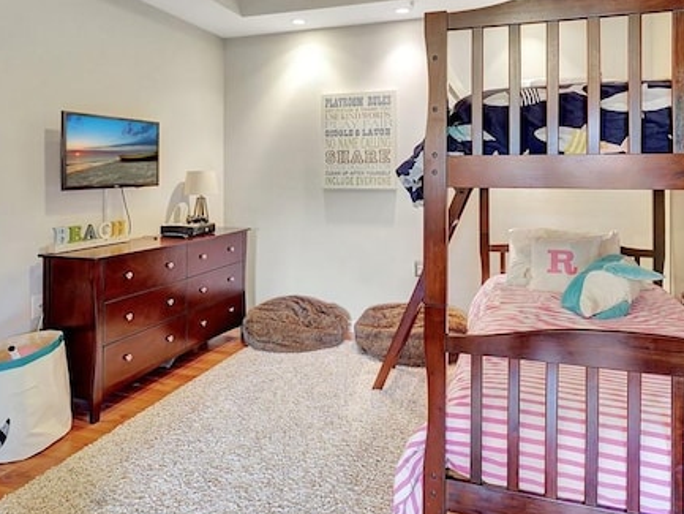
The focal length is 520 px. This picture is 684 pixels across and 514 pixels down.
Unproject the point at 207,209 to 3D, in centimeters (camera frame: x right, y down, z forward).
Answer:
(-109, -39, 425)

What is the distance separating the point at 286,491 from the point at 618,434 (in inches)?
50.0

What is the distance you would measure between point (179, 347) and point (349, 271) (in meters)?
1.45

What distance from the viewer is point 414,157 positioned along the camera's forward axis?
6.11ft

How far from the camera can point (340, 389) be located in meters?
3.07

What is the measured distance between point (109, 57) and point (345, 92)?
167 centimetres

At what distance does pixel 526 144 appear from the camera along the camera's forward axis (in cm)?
151

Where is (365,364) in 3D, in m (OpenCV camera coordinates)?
(0.16, 0.71, 3.48)

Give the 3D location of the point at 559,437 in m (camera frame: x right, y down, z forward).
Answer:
(0.58, 0.48, 1.38)

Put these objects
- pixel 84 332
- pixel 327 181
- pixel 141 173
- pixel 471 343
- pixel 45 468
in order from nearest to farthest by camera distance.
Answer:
pixel 471 343, pixel 45 468, pixel 84 332, pixel 141 173, pixel 327 181

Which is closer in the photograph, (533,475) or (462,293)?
(533,475)

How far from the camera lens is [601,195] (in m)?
3.50

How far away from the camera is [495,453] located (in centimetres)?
144

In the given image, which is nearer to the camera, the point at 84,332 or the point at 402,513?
the point at 402,513

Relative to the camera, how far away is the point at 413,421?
8.69ft

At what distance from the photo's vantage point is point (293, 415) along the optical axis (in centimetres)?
275

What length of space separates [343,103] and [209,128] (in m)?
1.15

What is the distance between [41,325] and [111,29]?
1.85 metres

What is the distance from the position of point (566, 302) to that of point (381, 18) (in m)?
2.48

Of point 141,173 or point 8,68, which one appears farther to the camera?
point 141,173

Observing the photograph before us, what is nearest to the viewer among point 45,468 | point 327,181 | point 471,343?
point 471,343

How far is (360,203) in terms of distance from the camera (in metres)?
4.10

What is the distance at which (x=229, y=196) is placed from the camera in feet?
14.9
